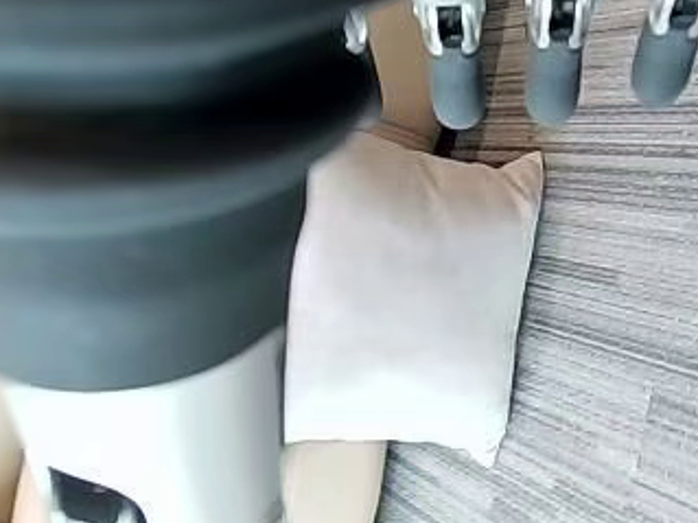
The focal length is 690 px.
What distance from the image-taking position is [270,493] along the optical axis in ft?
0.29

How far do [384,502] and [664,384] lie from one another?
44.2cm

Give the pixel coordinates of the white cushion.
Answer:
[405, 292]

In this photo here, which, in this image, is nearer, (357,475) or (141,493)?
(141,493)

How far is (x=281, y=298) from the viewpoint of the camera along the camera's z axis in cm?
7.7

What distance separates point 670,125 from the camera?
68.4cm

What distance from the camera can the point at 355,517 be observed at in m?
0.97

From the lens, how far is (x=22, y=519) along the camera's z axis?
88.4 cm

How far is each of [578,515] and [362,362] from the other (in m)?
0.29

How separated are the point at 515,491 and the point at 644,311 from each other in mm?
264

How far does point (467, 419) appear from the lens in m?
0.83

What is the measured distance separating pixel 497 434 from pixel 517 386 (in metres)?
0.07

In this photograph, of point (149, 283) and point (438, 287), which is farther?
point (438, 287)

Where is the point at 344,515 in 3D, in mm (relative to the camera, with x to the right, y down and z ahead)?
(-4, 352, 966)

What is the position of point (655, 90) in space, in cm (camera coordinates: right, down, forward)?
(7.9, -4.4, 17.0)

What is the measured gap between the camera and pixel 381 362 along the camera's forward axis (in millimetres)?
790

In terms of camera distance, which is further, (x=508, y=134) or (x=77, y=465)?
(x=508, y=134)

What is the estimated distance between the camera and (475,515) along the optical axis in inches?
32.78
